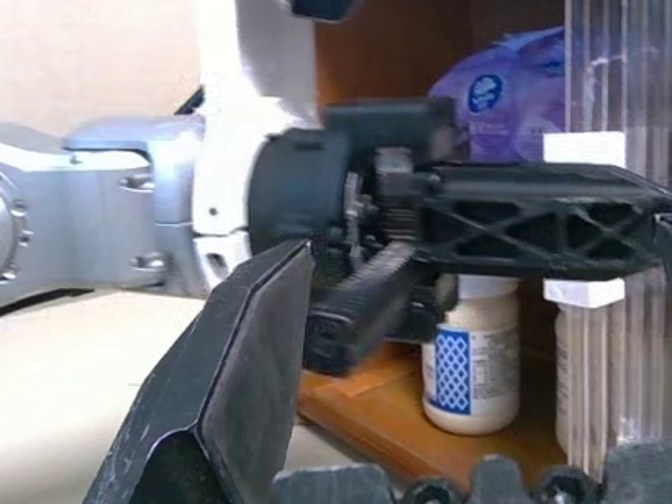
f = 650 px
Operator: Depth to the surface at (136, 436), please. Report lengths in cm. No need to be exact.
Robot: Approx. 7 centimetres.
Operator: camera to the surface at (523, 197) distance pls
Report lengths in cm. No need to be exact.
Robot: Approx. 14 centimetres.
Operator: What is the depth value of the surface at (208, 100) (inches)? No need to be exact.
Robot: Approx. 6 inches.
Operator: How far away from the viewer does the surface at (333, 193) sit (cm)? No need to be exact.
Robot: Approx. 15 centimetres.
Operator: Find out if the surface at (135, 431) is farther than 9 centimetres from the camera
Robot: No.
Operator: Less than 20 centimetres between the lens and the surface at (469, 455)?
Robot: No.
